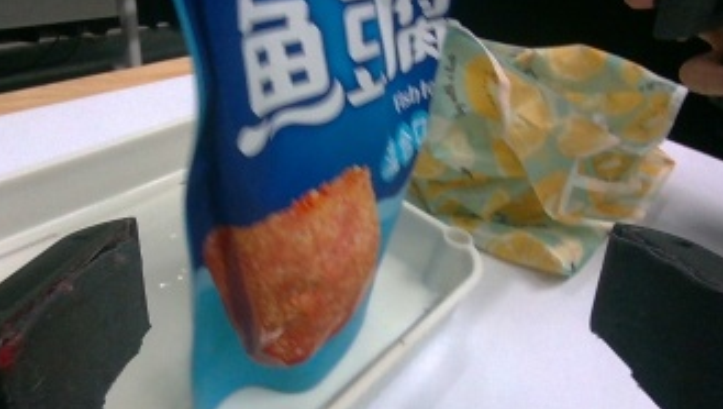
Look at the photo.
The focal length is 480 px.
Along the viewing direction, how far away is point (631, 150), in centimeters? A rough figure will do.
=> 36 centimeters
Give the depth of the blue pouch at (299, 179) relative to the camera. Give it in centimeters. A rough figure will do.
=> 14 centimeters
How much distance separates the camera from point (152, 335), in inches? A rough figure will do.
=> 9 inches
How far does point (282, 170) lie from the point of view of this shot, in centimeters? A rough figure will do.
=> 14 centimeters
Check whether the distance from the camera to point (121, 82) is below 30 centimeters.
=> nope
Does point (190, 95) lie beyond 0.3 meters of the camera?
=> yep
